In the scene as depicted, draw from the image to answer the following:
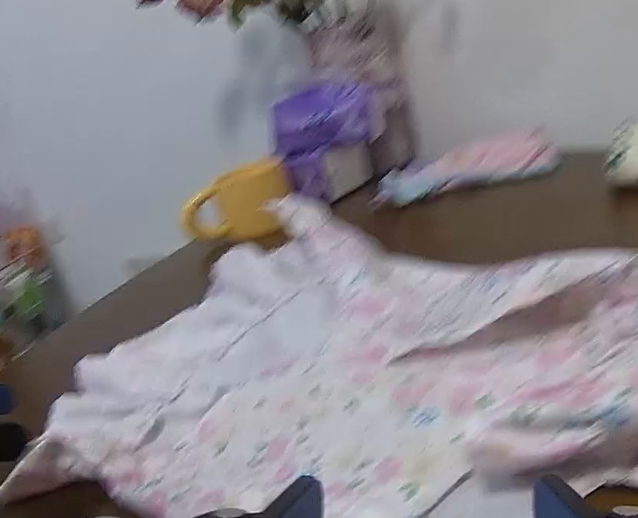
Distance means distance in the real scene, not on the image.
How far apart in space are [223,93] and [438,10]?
0.498 m

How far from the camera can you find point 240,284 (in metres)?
0.495

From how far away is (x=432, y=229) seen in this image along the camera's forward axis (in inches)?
21.98

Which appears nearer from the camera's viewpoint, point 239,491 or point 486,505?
point 486,505

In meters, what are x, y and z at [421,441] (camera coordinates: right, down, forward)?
(0.047, 0.085, 0.253)

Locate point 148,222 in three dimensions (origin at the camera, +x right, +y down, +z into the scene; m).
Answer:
(-0.456, -0.106, 1.468)

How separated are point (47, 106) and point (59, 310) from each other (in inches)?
30.74

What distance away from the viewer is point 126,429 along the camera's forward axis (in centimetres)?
33.6

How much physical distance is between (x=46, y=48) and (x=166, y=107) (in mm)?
593

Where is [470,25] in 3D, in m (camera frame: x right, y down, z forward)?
(0.211, -0.360, 0.789)

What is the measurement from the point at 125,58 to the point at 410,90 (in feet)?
2.507

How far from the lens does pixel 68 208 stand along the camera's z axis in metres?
1.705

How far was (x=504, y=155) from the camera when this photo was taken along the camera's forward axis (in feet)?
2.252

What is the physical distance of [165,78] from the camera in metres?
1.221

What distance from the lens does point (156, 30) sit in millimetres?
1179

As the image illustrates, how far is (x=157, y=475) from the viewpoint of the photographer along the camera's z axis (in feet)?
0.965

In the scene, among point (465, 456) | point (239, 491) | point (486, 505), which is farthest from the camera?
point (239, 491)

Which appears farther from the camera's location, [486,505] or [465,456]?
[465,456]

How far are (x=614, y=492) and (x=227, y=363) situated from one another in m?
0.265

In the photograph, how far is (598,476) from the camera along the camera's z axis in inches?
7.65

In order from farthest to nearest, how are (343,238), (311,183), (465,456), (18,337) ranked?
(18,337)
(311,183)
(343,238)
(465,456)

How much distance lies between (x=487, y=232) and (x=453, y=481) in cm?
33.1

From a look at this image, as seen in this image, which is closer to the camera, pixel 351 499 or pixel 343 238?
pixel 351 499
